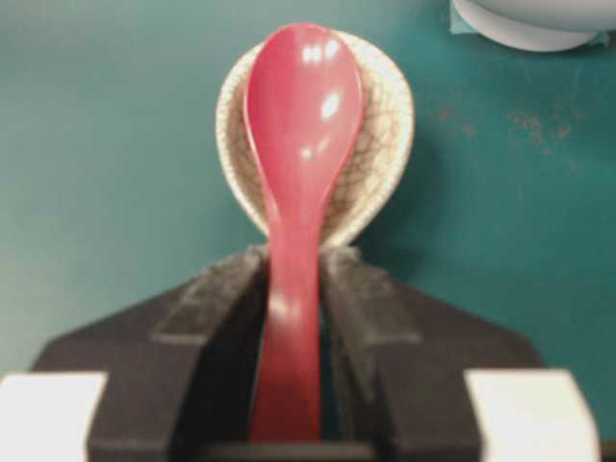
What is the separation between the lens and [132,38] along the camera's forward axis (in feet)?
0.839

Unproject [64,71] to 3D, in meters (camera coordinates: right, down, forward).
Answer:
(-0.094, -0.066, 0.245)

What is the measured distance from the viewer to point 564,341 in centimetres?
18.3

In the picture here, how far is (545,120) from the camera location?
23.1cm

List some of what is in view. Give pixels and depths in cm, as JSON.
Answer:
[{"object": "spoon", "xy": [302, 105], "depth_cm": 19.7}]

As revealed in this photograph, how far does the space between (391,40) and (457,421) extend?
209mm

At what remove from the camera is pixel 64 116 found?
9.12 inches

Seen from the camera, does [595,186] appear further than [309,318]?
Yes

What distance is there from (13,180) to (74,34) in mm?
77

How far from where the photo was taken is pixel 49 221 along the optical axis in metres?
0.206

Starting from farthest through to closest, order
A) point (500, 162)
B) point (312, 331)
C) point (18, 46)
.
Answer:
point (18, 46) → point (500, 162) → point (312, 331)

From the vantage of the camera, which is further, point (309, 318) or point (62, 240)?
point (62, 240)

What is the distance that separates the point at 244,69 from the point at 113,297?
8.3 centimetres

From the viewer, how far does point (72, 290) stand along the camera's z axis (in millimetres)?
192

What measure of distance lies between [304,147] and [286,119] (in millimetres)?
11

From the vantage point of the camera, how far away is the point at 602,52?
0.252m

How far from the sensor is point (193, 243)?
20.1cm

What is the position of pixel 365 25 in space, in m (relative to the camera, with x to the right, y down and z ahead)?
(0.026, -0.089, 0.260)
